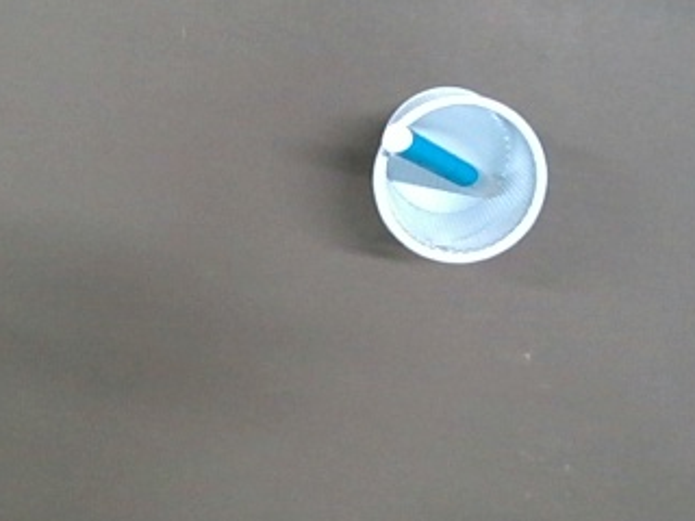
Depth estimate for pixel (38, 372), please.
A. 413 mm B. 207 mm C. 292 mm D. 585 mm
D.
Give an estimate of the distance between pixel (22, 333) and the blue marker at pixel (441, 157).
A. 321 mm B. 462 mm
A.
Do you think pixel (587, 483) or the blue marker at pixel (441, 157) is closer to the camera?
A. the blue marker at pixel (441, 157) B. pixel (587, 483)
A.
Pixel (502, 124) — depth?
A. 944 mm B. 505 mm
B.
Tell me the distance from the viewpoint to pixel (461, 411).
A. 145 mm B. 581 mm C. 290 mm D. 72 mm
B.
